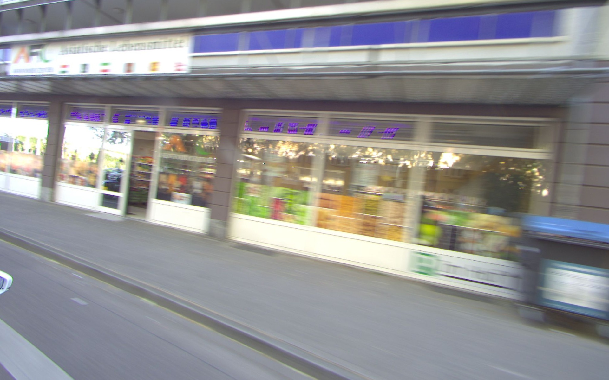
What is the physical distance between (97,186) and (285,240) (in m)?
5.94

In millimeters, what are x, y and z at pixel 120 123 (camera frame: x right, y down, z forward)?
(-5829, -2283, 9817)

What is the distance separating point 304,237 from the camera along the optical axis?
6.65 m

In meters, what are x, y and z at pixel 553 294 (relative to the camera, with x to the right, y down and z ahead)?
(3.21, 1.20, 4.05)

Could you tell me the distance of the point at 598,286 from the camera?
3885 millimetres

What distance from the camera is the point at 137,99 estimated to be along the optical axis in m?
8.28

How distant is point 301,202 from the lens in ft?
21.9

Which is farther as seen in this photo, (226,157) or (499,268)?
(226,157)

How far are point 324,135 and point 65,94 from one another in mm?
7920

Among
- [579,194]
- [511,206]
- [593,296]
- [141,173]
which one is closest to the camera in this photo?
[593,296]

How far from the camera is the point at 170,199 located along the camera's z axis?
7.94 meters

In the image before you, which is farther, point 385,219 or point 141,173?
point 141,173

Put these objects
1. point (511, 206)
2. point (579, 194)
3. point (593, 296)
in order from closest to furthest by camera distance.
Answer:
point (593, 296), point (579, 194), point (511, 206)

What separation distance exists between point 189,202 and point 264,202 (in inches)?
81.2

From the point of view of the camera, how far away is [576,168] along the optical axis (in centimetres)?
482

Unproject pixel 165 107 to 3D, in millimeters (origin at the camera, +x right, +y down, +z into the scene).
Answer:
(-3612, -2263, 8057)

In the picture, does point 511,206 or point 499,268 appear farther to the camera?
point 511,206

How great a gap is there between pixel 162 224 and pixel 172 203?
61 centimetres

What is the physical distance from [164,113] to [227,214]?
3305 mm

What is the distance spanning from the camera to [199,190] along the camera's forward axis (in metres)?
7.61

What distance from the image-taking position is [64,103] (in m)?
9.48

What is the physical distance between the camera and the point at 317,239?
21.4ft

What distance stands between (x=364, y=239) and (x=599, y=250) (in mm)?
3387
